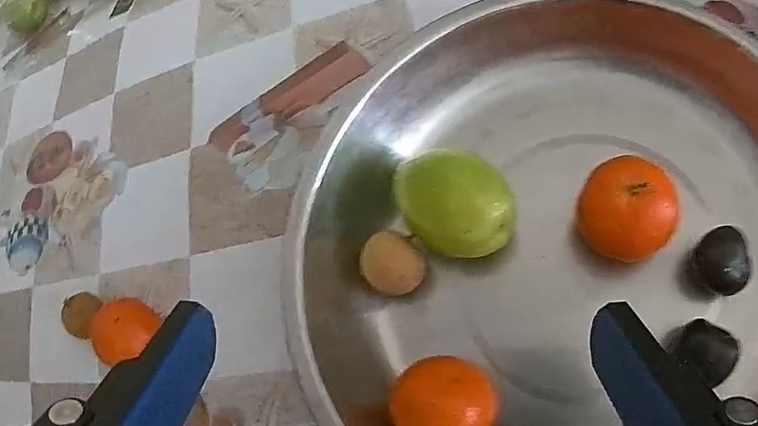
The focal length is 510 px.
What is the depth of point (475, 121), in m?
0.225
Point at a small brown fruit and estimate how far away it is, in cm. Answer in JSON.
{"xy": [390, 263], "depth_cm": 18.9}
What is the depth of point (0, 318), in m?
0.250
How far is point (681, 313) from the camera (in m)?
0.172
